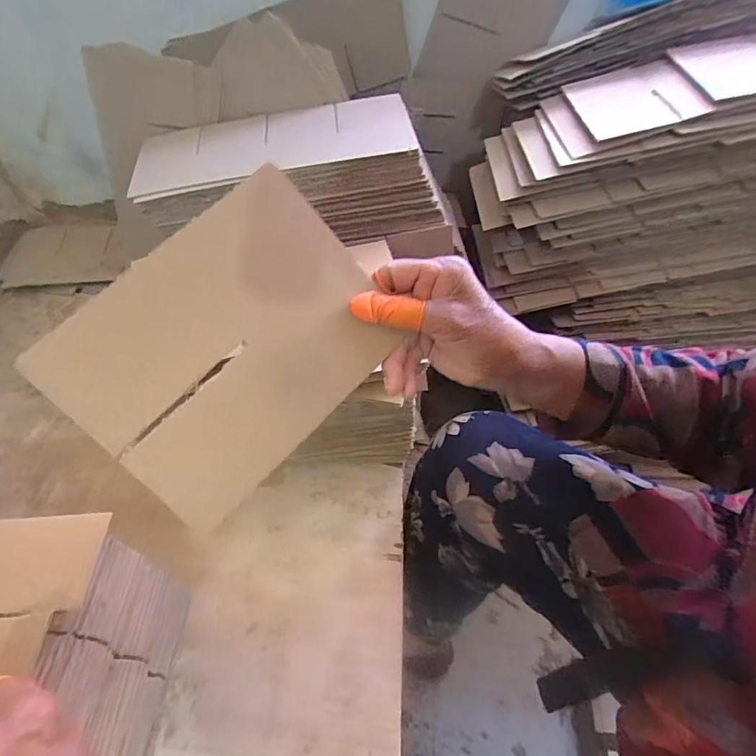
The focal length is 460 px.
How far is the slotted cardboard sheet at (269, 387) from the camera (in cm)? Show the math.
Edges: (104, 451), (331, 230)
Actual size ≈ 20.3 cm
Size in the image = √((331 - 104)² + (451 - 230)²) = 317 px
Depth = focal length · actual size / size in the image = 460 · 20.3 / 317 = 29.5 cm
